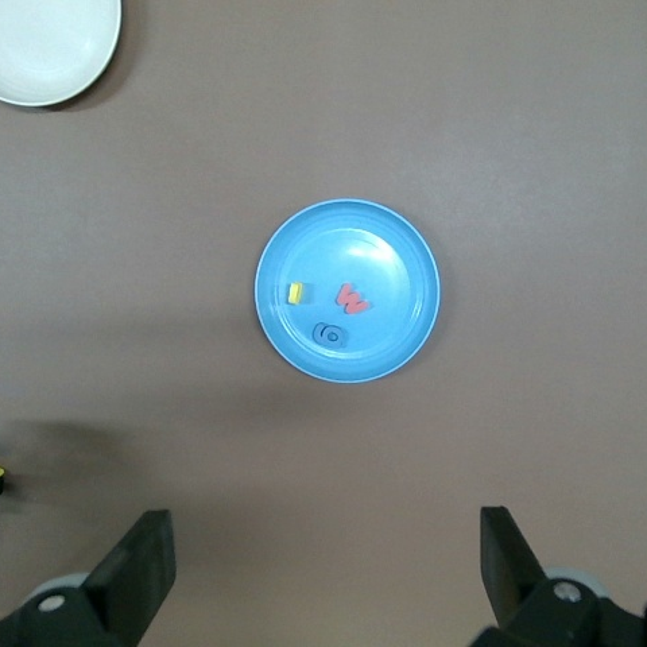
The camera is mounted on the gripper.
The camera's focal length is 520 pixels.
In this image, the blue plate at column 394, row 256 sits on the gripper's right.
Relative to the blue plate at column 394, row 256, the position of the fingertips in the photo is lower.
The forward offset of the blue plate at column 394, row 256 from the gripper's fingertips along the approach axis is 16.4 inches.
